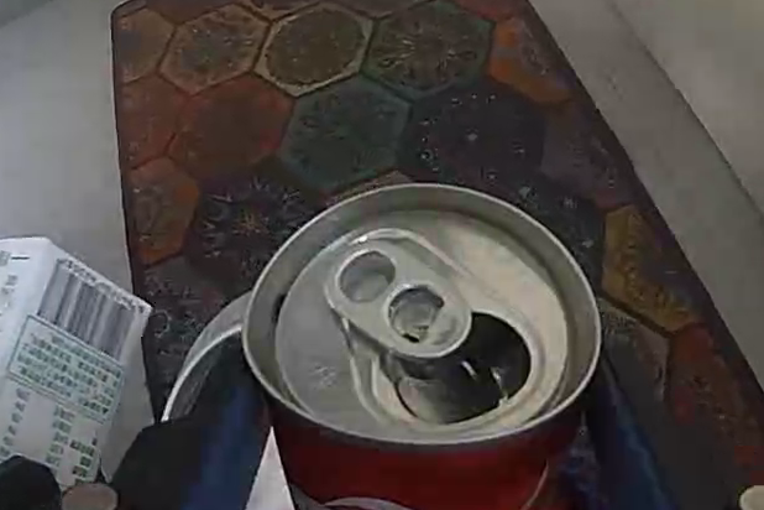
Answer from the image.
[request] width of the crushed red can at [420, 333]? Measure in cm.
[reply] 5.1 cm
[request] the crushed red can at [420, 333] or the patterned floor rug at [365, 48] nearer to camera
[reply] the crushed red can
